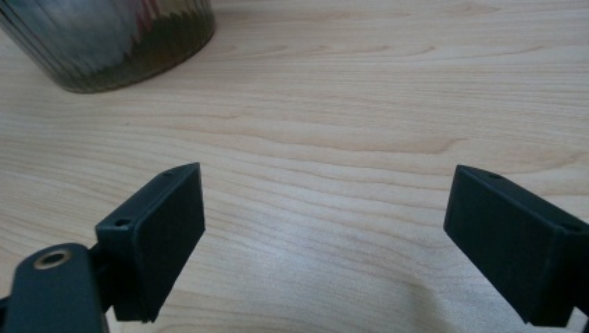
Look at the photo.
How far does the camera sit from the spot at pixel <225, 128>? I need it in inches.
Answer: 7.8 in
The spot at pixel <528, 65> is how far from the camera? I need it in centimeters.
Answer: 18.7 cm
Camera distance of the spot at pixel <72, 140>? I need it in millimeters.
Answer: 219 mm
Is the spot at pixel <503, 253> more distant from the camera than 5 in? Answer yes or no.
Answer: no
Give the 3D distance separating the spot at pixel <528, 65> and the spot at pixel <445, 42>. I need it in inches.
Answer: 2.3 in
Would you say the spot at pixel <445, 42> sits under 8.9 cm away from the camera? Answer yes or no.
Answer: no
